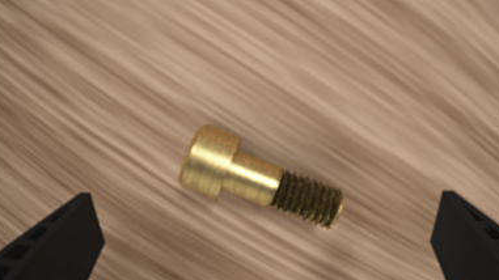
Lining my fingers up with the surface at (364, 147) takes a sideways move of 4 centimeters to the right.
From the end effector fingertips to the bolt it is 4 centimeters.
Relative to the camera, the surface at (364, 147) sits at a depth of 14 centimeters.
